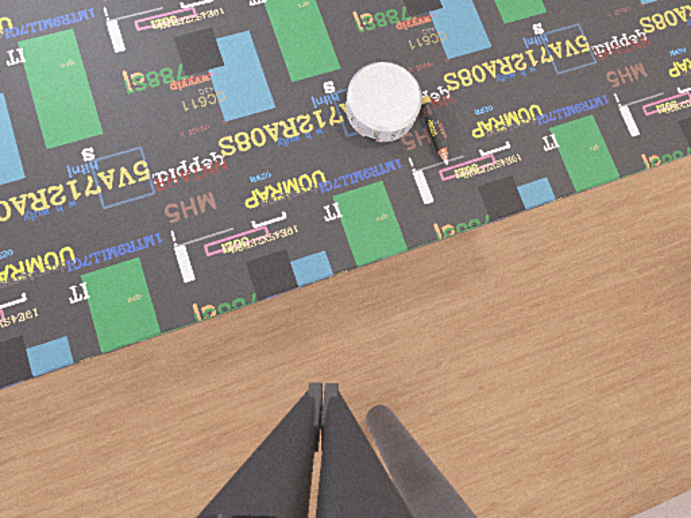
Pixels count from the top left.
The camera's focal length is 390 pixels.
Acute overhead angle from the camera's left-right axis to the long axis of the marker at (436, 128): 73 deg
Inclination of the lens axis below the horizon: 81 deg
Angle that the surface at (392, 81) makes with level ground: 0 deg
